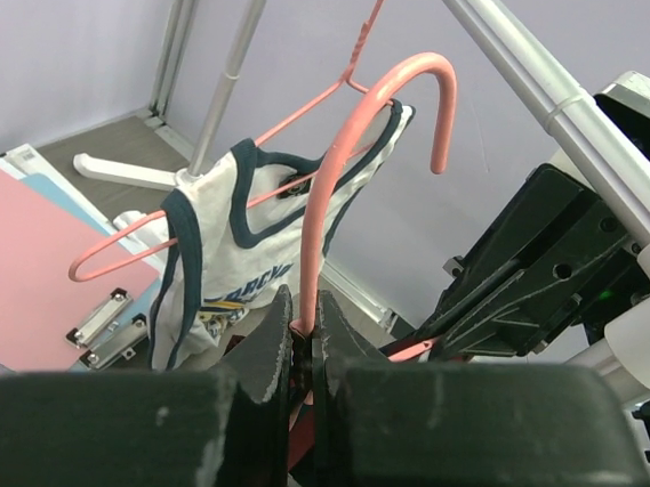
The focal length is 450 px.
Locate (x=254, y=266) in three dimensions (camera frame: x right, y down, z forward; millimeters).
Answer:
(-75, 24, 471)

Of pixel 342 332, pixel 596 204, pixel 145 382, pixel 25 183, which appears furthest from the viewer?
pixel 25 183

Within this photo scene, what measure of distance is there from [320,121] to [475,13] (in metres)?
0.586

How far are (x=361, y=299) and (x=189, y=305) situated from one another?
1.683ft

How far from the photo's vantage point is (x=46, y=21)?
0.604m

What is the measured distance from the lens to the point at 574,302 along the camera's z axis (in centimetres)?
25.2

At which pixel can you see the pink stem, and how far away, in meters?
(317, 214), 0.113 meters

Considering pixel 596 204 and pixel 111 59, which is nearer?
pixel 596 204

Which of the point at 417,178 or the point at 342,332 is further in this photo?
the point at 417,178

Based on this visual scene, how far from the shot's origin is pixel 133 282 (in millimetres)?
628

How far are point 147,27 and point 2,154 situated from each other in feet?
1.054

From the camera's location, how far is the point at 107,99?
0.814m

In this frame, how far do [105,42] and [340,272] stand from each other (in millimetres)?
579

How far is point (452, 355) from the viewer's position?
0.770 feet

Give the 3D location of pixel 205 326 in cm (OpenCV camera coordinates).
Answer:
(-13.4, 9.3, 49.8)

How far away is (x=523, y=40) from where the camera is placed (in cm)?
20.2

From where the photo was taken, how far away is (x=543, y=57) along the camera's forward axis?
19.3 cm

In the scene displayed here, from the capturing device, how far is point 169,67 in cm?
86.8
